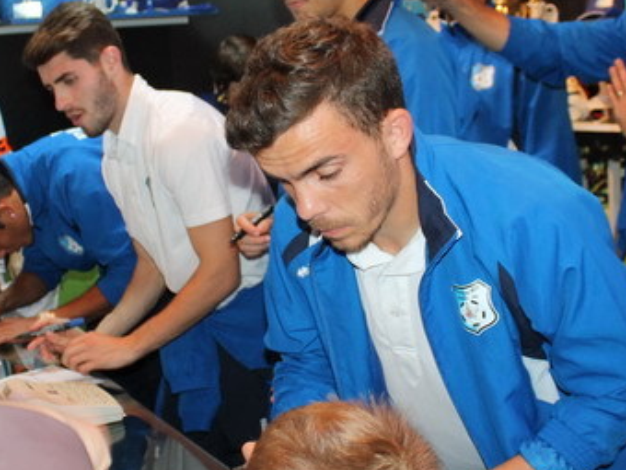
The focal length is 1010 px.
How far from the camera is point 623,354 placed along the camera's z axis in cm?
160

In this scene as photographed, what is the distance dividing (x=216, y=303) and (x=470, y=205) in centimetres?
128

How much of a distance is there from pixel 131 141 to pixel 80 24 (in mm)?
368

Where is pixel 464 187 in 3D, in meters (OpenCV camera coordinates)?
(0.25, -0.08, 1.66)

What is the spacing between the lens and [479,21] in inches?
121

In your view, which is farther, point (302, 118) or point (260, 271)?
point (260, 271)

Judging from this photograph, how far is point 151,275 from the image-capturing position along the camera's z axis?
3101 mm

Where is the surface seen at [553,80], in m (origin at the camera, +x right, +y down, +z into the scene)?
(0.80, -0.51, 3.37)

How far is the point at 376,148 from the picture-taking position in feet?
5.47

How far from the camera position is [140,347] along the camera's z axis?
8.77 ft

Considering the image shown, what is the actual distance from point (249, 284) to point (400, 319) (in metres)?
1.29

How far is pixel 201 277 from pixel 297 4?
2.58 ft

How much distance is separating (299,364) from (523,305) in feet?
1.78

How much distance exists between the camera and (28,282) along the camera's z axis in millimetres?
3549

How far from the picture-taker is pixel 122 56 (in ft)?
9.75

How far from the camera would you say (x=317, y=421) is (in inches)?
50.5

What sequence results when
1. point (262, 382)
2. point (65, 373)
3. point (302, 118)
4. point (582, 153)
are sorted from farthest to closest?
point (582, 153) > point (262, 382) > point (65, 373) > point (302, 118)

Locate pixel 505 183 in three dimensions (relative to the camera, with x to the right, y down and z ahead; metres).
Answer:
(0.31, -0.08, 1.64)

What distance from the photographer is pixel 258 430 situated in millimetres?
3047

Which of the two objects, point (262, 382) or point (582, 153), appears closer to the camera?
point (262, 382)

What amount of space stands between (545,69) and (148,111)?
1.31 m

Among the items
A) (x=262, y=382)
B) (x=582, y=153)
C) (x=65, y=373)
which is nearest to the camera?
(x=65, y=373)

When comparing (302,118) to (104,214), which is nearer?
(302,118)
